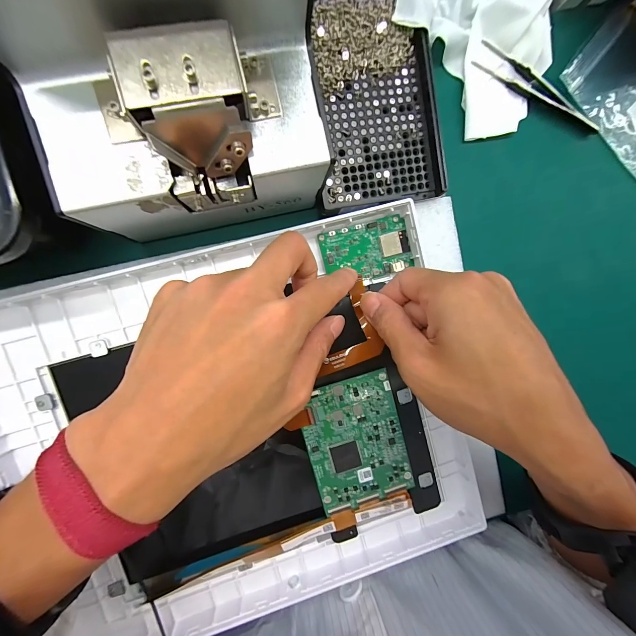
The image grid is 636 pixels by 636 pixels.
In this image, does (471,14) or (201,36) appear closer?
(201,36)

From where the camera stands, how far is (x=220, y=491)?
384mm

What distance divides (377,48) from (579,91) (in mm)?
169

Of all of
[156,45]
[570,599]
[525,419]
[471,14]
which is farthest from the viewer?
[471,14]

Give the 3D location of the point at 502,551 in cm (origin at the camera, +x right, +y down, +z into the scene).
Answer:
(14.0, 17.6, 22.6)

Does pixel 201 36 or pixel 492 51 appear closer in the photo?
pixel 201 36

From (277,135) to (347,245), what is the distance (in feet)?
0.296

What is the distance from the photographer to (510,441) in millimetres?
140

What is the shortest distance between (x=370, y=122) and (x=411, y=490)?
10.73 inches

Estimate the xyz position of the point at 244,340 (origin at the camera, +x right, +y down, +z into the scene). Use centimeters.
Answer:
(-3.2, 1.0, 12.8)

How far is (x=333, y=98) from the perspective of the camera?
0.202 m

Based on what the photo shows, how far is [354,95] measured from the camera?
0.204 m

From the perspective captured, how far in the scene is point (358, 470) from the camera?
0.718ft

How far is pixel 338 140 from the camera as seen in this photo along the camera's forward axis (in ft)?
0.674

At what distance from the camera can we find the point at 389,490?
224 millimetres

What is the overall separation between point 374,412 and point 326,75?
232 millimetres

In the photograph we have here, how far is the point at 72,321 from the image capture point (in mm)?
199

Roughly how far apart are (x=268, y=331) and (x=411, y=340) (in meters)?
0.080

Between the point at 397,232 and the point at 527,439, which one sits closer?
the point at 527,439

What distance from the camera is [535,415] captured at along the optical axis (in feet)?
0.441

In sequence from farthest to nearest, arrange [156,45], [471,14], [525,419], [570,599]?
[471,14] → [570,599] → [525,419] → [156,45]

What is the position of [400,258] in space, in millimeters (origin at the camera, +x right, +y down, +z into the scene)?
(60, -43, 217)

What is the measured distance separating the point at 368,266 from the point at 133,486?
0.177 meters
